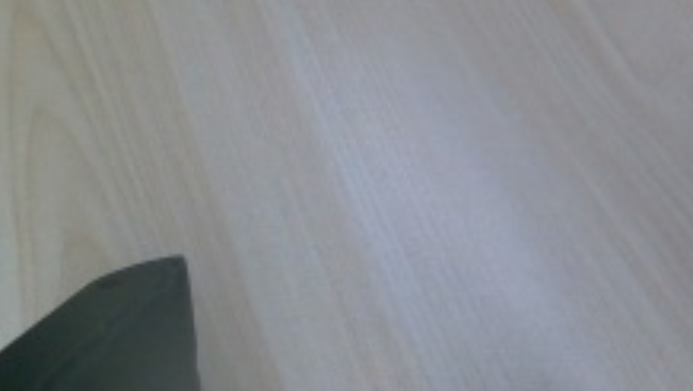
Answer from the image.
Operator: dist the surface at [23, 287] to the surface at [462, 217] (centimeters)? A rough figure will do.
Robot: Straight-line distance, the surface at [23, 287] to the surface at [462, 217]: 11 cm.
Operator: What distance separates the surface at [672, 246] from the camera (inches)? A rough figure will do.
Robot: The camera sees the surface at [672, 246] at a depth of 6 in.
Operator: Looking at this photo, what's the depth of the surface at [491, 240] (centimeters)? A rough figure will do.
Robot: The surface at [491, 240] appears at a camera distance of 17 cm.
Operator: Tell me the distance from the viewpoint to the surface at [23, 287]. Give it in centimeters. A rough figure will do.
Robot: Looking through the camera, the surface at [23, 287] is about 18 cm away.
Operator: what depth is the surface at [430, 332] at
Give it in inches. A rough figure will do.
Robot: The z-distance from the camera to the surface at [430, 332] is 6 in.
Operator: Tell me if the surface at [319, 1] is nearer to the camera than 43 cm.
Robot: yes
